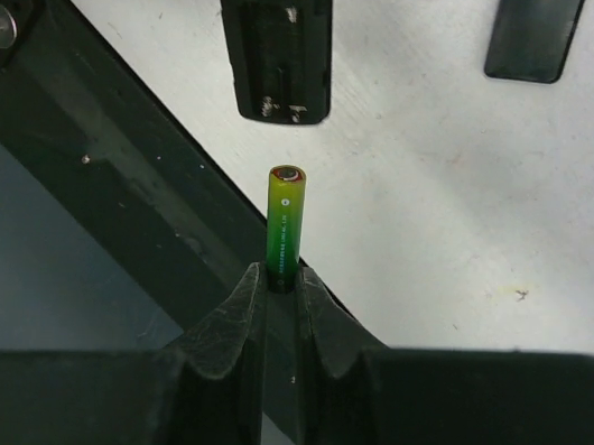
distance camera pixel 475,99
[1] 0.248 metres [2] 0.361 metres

[1]

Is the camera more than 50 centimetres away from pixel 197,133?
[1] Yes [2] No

[2]

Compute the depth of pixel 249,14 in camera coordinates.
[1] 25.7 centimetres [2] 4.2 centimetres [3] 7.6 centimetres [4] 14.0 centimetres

[4]

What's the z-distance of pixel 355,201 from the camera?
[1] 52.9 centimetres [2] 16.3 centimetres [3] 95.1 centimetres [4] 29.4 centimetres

[4]

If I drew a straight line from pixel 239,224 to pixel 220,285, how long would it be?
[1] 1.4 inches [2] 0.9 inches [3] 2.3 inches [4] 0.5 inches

[3]

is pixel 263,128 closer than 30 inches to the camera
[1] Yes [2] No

[1]

